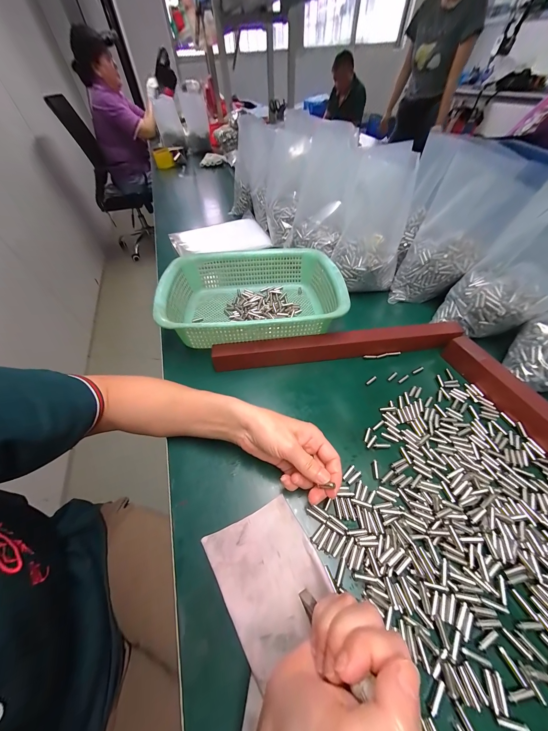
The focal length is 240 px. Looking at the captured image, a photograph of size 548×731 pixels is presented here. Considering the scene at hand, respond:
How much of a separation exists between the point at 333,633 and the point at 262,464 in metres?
0.156

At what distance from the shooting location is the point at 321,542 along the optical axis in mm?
236

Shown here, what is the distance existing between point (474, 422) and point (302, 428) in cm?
24.3

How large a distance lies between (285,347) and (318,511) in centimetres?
21.6

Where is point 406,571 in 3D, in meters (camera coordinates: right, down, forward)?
(0.124, 0.193, 0.221)

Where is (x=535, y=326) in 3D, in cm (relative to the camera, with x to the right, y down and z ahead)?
(36.5, -5.4, 32.9)

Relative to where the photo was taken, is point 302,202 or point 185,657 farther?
point 302,202

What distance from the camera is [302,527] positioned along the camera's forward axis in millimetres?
246

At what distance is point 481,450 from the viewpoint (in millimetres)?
290

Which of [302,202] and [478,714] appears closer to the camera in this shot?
[478,714]

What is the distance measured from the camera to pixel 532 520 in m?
0.243

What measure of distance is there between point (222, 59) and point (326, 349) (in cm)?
175.9

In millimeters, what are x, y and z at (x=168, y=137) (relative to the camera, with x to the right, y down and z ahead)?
(-558, -1208, 1250)

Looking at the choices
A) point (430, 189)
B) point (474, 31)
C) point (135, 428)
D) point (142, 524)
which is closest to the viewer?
point (135, 428)

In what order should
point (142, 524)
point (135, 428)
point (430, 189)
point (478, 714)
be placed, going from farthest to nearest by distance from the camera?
1. point (430, 189)
2. point (142, 524)
3. point (135, 428)
4. point (478, 714)

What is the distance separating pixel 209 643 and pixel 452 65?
92.94 inches

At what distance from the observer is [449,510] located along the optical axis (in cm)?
24.8

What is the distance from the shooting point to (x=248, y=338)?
370mm

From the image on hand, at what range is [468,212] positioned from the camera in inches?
14.28

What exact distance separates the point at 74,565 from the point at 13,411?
233 millimetres

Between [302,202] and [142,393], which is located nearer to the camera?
[142,393]

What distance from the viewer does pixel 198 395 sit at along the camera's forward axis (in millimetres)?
284

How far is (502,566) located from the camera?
22.1cm
